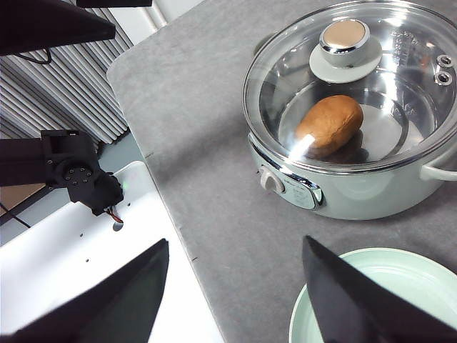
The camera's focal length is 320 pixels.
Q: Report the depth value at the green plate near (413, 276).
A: The estimated depth of the green plate near (413, 276) from the camera is 35.4 cm.
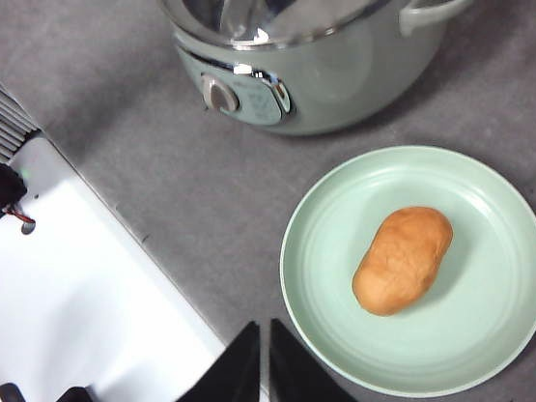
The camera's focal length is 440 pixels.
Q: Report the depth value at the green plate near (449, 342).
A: The estimated depth of the green plate near (449, 342) from the camera is 33.4 cm.
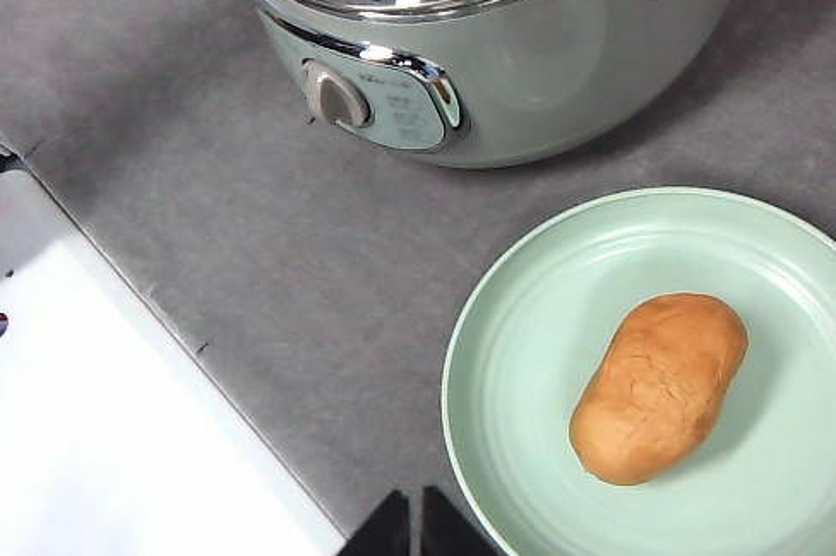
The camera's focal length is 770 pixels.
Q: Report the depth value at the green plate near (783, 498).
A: The estimated depth of the green plate near (783, 498) from the camera is 33.4 cm.
